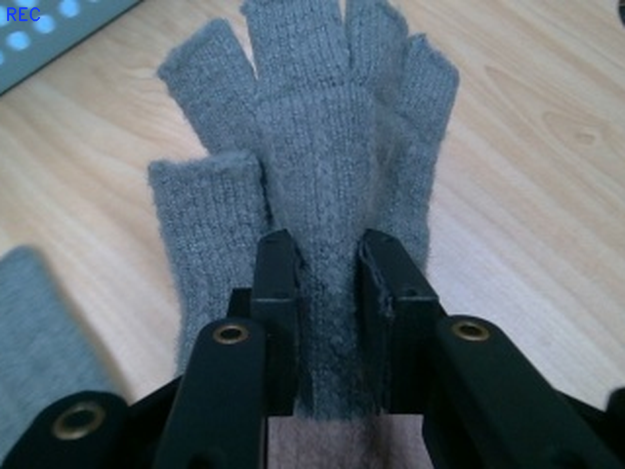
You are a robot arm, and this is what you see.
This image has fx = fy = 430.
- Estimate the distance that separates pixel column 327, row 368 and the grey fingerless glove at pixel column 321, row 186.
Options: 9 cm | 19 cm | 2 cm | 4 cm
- 4 cm
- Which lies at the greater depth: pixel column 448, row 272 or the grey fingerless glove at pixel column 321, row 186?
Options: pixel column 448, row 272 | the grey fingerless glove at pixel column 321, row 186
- pixel column 448, row 272
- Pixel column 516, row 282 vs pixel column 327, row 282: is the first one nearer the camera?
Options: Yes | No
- No
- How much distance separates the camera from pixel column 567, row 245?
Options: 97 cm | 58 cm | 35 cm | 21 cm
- 21 cm
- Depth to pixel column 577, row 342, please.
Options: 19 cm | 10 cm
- 19 cm
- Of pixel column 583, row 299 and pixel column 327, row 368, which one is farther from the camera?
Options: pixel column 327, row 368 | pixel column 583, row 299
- pixel column 583, row 299
